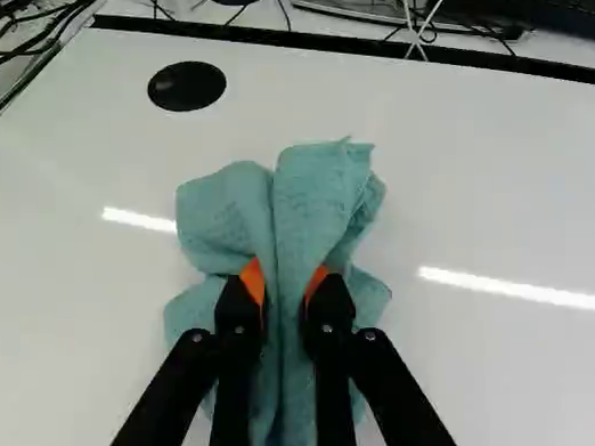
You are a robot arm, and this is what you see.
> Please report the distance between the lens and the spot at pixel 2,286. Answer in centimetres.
18.1 cm
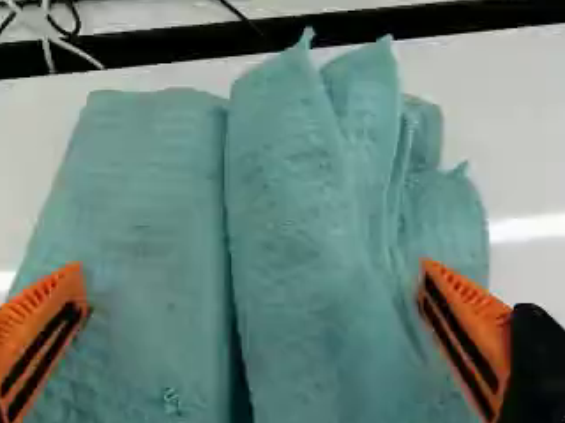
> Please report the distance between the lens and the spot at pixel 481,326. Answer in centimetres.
14.0 cm
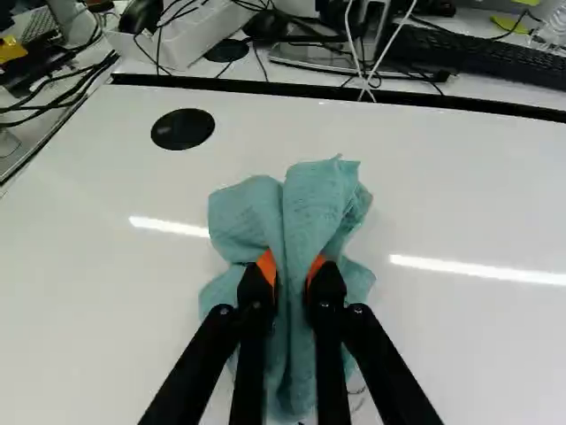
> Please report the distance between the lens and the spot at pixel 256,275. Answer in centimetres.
13.3 cm
